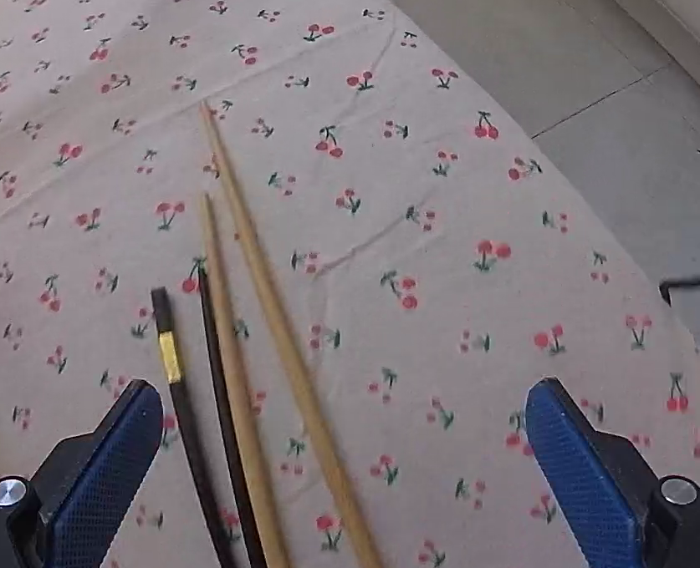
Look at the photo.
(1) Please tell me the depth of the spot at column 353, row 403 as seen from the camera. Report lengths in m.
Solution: 0.200 metres.
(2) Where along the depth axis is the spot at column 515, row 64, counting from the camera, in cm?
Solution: 57.4 centimetres.
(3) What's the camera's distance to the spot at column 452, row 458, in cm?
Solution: 19.2 centimetres.
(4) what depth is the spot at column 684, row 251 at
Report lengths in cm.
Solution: 49.2 centimetres.
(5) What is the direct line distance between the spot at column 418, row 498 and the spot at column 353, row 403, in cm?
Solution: 4.6 centimetres.
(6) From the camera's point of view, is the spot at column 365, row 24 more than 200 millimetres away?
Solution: Yes.
